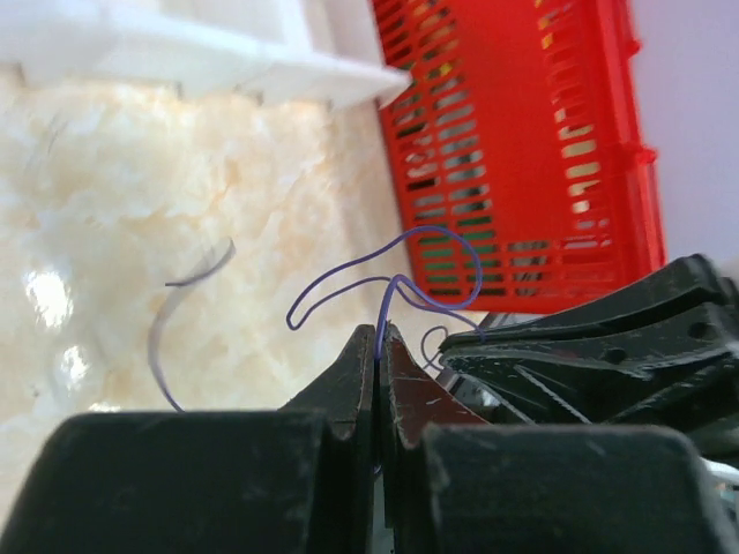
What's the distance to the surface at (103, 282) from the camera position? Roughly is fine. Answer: 24 cm
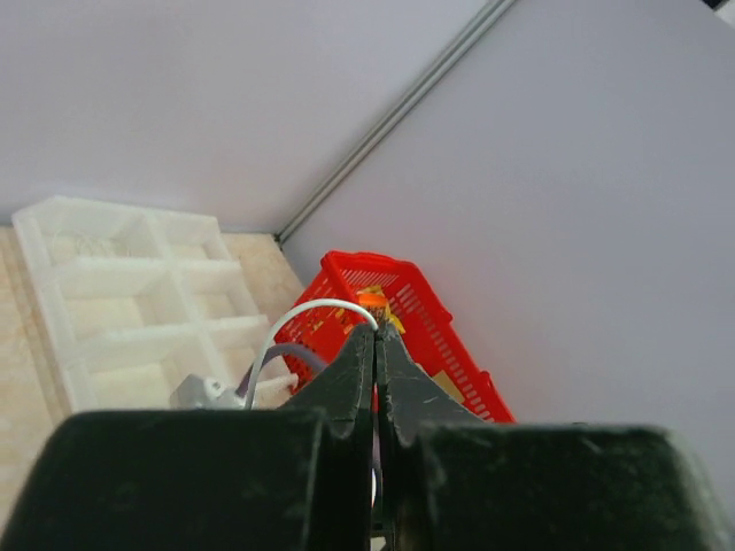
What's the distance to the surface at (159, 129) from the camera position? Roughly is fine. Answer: 68 cm
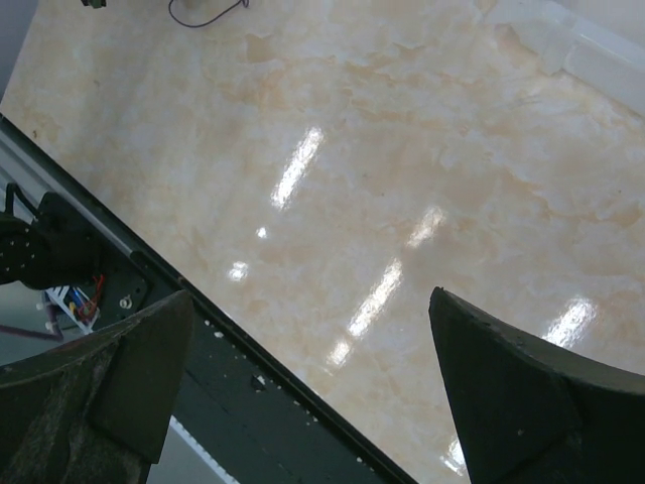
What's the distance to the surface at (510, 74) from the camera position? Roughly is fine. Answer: 31 cm
